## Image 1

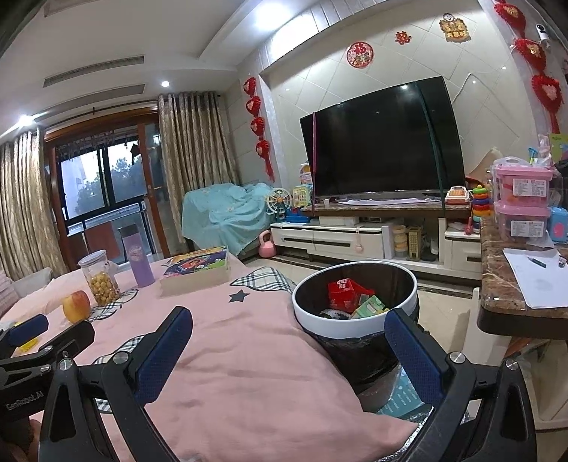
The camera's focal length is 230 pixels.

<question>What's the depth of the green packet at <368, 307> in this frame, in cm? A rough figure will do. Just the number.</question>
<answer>36</answer>
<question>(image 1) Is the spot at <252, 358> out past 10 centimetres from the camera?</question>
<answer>Yes</answer>
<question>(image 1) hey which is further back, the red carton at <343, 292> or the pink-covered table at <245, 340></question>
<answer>red carton</answer>
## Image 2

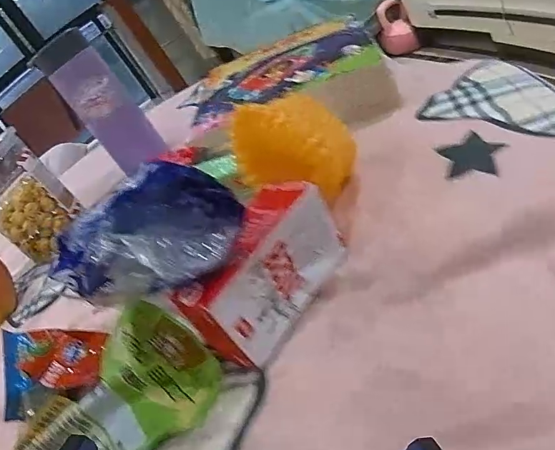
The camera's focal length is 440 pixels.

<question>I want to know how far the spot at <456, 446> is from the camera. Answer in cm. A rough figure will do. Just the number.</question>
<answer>13</answer>
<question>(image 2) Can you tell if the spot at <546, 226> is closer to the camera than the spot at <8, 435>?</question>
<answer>Yes</answer>
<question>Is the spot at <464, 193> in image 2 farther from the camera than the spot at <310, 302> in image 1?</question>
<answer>No</answer>
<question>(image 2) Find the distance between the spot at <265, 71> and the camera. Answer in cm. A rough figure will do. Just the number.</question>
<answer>41</answer>
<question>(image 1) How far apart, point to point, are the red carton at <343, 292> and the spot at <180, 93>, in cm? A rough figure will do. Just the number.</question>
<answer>317</answer>
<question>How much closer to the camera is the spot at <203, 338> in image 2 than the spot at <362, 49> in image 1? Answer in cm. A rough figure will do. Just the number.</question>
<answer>113</answer>
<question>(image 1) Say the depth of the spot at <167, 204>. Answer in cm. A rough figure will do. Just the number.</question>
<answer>266</answer>
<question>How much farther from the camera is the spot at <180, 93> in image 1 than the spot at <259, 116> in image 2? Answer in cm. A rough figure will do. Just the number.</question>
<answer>220</answer>
